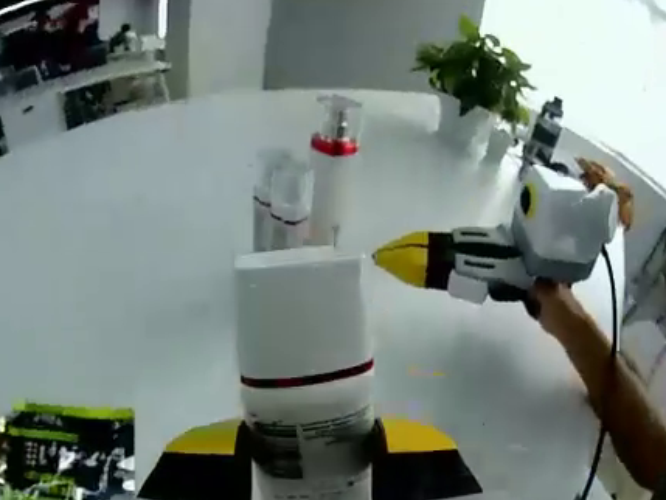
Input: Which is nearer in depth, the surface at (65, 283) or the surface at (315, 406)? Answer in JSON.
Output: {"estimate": "surface at (315, 406)"}
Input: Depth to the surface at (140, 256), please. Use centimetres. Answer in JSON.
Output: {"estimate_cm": 19.9}
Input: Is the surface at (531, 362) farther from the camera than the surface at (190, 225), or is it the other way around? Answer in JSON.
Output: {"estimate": "surface at (190, 225)"}
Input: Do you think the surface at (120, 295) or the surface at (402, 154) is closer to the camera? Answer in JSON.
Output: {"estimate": "surface at (120, 295)"}
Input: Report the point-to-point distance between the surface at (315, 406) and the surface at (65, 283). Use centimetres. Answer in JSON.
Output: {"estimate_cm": 19.1}
